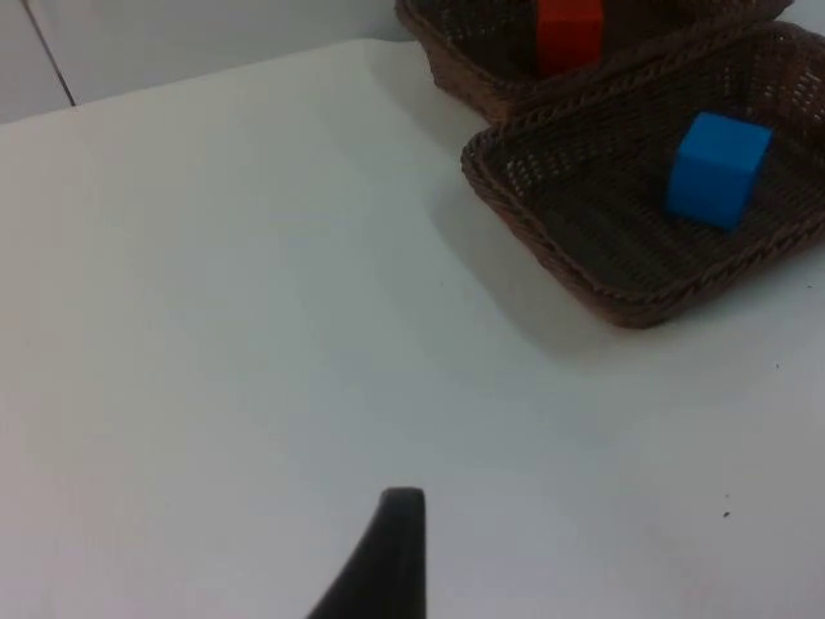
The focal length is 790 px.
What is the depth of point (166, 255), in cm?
58.4
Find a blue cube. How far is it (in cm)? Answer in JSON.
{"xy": [717, 169], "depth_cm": 51.0}
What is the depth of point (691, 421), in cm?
46.2
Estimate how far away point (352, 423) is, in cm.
47.8
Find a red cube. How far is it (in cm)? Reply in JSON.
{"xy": [569, 32], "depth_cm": 62.3}
